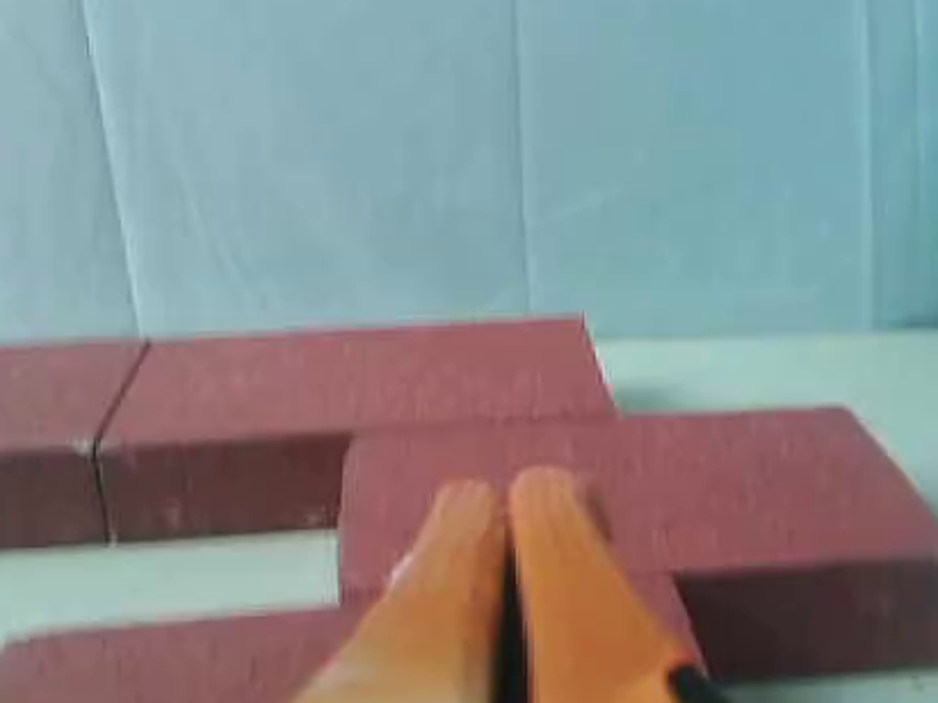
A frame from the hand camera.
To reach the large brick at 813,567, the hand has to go right.
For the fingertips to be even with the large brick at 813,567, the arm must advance 25.2 cm.
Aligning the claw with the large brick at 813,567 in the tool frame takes 11.3 cm right and 18.2 cm down.
